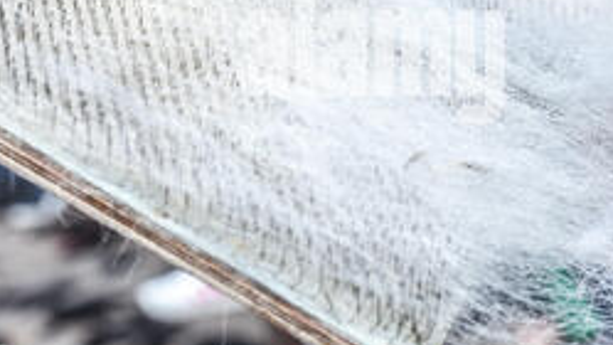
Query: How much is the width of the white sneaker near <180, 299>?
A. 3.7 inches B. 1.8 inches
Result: A
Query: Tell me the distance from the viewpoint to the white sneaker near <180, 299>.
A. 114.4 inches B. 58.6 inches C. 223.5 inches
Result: A
